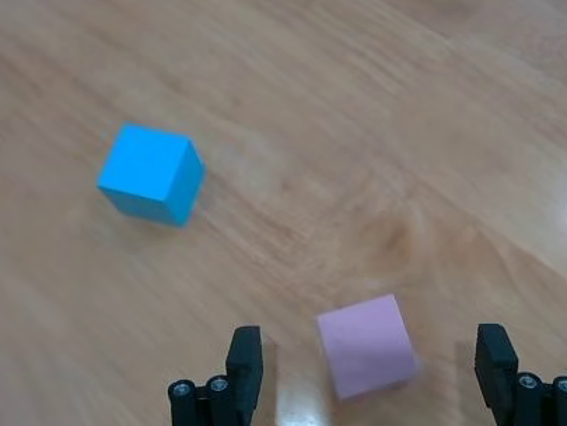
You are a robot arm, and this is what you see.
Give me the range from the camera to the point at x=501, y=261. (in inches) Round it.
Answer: 9
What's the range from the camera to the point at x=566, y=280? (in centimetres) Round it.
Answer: 22
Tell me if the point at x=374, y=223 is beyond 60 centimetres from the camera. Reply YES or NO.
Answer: NO.
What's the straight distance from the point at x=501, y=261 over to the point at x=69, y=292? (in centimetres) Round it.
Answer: 19
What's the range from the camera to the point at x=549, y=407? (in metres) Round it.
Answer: 0.14
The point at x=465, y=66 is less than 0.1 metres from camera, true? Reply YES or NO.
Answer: NO.
